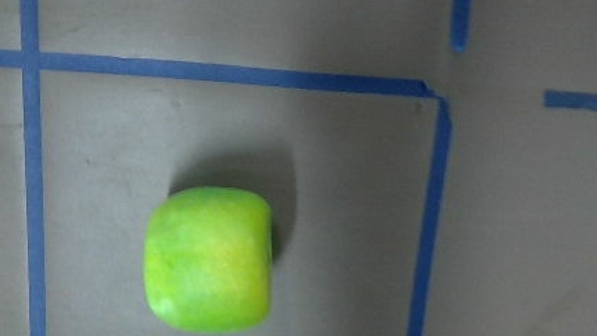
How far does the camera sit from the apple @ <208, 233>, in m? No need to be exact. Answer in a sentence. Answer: The estimated depth of the apple @ <208, 233> from the camera is 0.33 meters.
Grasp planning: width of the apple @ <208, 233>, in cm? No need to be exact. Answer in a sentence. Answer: Side to side, the width of the apple @ <208, 233> is about 6 centimeters.
